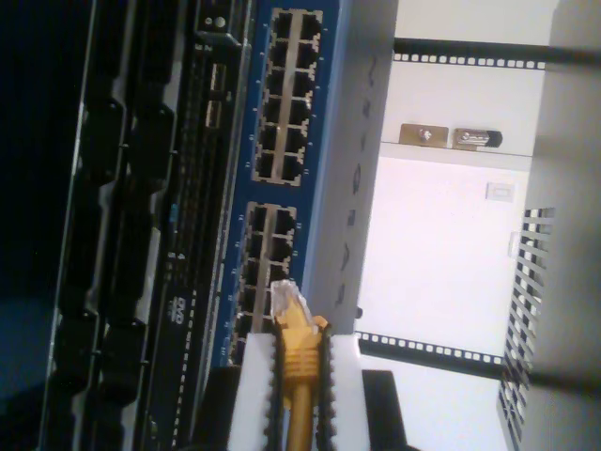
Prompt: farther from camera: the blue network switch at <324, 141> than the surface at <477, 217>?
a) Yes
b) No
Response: b) No

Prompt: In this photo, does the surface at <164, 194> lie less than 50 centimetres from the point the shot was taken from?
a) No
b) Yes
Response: b) Yes

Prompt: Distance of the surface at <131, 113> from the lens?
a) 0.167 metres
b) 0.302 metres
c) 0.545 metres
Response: b) 0.302 metres

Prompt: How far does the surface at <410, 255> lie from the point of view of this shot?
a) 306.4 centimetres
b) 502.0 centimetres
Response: a) 306.4 centimetres

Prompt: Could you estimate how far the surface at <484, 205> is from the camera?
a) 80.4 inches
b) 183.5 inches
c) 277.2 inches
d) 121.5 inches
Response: d) 121.5 inches

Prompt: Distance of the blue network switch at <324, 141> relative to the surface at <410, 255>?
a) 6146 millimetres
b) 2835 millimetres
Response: b) 2835 millimetres

